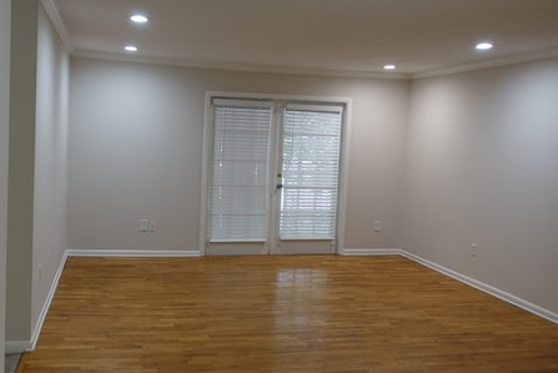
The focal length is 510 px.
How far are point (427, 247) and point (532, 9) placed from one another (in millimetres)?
3640

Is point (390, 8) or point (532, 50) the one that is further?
point (532, 50)

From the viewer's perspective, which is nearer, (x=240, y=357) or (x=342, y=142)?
(x=240, y=357)

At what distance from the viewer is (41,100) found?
336 cm

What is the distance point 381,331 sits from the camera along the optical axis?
4.16 m

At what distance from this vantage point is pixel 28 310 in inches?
128

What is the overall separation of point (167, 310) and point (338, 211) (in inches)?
123

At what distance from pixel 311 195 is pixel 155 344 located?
140 inches

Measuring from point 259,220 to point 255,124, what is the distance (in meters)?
1.24

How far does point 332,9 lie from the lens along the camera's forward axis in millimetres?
3474

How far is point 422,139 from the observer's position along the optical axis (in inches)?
260

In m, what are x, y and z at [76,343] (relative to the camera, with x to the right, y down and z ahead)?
(-1.42, 1.10, 3.46)

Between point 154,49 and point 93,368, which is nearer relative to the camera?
point 93,368

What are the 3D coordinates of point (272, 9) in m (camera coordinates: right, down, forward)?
(-0.05, -1.23, 3.50)

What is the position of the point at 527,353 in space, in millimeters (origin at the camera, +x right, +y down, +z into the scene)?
(1812, 1227, 3911)

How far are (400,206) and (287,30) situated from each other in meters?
3.59

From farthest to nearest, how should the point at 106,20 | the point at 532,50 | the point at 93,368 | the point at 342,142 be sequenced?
the point at 342,142, the point at 532,50, the point at 106,20, the point at 93,368

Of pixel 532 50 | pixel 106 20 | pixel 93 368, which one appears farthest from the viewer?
pixel 532 50

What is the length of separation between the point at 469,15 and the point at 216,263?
12.4 feet

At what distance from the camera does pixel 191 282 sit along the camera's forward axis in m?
5.17

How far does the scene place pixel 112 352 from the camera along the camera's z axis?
3.37 metres

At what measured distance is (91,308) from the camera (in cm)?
418

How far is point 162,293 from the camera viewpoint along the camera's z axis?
4.74 metres
